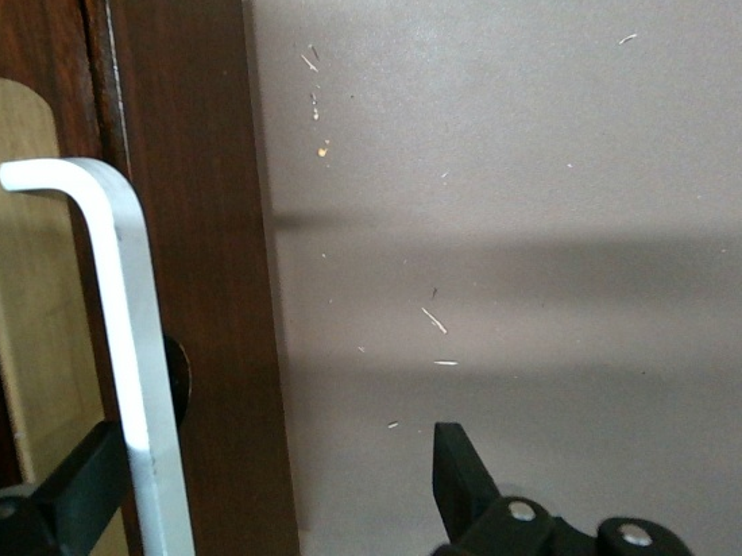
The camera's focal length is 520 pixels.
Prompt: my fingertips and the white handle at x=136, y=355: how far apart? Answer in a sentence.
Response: The straight-line distance between the gripper tips and the white handle at x=136, y=355 is 5.8 cm.

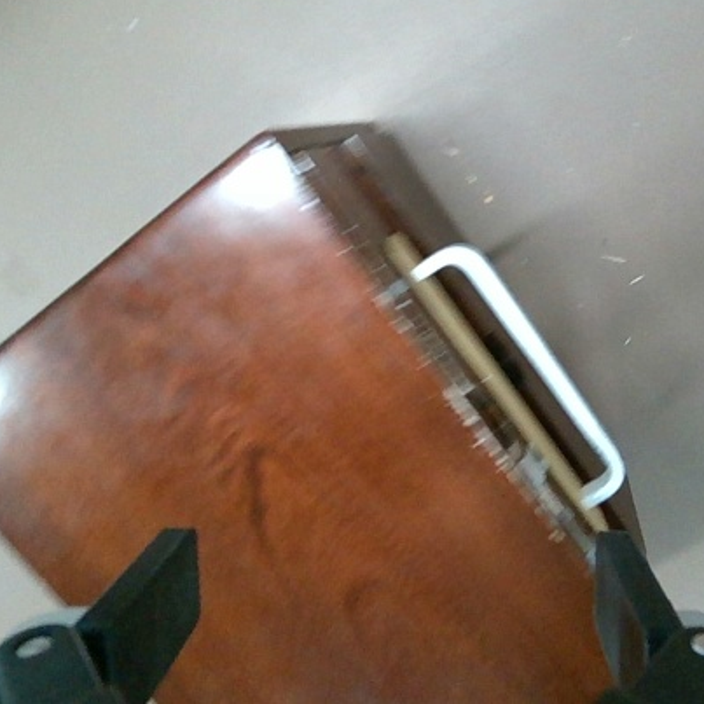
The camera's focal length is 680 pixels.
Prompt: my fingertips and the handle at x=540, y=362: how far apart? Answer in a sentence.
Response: The straight-line distance between the gripper tips and the handle at x=540, y=362 is 20.2 cm.

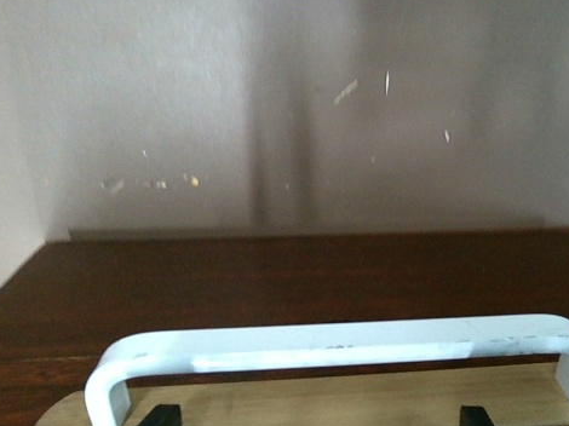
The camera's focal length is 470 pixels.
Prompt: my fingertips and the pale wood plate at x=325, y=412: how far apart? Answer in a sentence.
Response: The straight-line distance between the gripper tips and the pale wood plate at x=325, y=412 is 0.2 cm.

